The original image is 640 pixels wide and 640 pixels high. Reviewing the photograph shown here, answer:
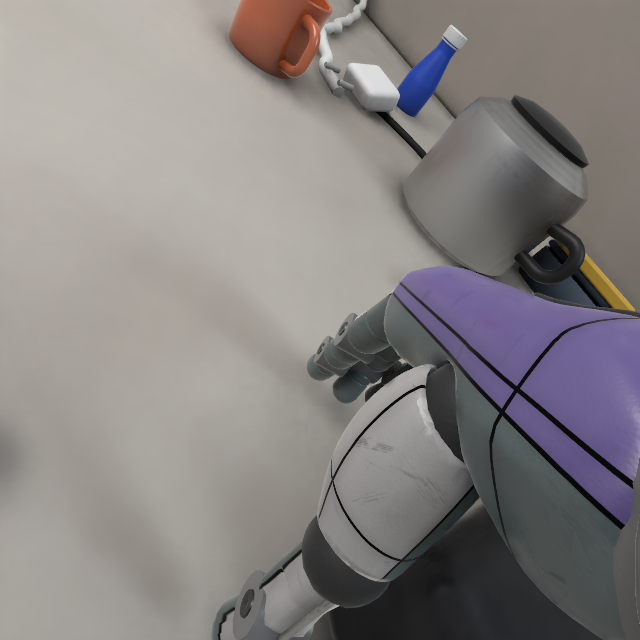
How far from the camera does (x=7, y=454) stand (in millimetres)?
150

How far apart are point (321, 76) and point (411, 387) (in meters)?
0.613

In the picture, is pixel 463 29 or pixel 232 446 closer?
pixel 232 446

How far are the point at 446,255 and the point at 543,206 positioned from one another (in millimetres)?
100

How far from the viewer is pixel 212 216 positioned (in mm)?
289

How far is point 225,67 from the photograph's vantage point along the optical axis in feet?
1.450

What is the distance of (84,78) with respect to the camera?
0.301 metres

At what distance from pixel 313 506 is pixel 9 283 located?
0.535 ft

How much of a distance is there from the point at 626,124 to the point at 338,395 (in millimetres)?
770

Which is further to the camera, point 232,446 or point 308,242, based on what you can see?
point 308,242

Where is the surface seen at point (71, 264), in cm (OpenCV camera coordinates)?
(-11.7, -2.6, 20.9)

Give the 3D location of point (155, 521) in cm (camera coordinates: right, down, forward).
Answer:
(-6.0, 7.4, 16.3)

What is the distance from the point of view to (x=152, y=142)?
11.84 inches

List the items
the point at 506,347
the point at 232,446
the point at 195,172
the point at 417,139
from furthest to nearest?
the point at 417,139
the point at 195,172
the point at 232,446
the point at 506,347

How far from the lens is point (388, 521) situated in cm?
8.9

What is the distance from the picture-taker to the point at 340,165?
17.89 inches

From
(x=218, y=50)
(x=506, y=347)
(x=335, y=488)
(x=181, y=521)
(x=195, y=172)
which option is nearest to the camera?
(x=506, y=347)

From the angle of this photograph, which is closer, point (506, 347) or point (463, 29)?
point (506, 347)

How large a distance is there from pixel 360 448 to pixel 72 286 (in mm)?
169

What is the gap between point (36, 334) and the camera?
180 millimetres

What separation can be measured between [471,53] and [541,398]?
103.2 centimetres

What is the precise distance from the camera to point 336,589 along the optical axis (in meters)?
0.097

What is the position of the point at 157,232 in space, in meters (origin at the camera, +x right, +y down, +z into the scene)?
(-0.092, -0.050, 0.252)
